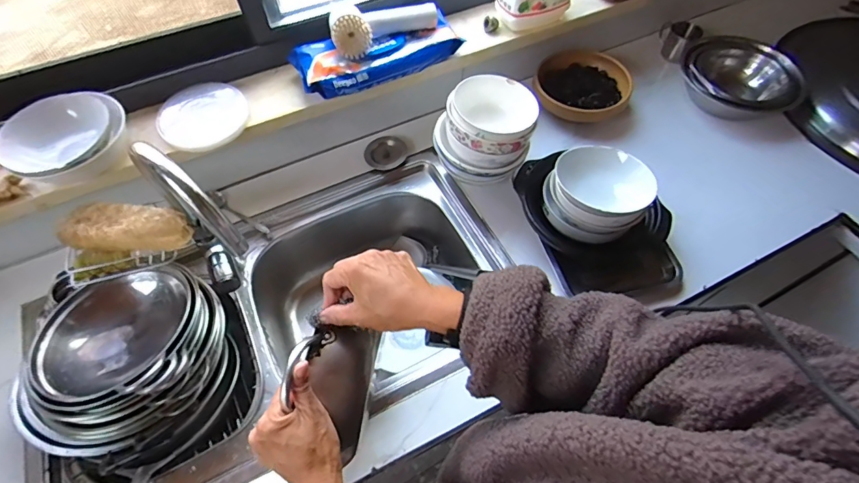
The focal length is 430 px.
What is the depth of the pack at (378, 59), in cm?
80.0
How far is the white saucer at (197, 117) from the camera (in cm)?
74.6
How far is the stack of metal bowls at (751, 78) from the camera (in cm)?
94.0
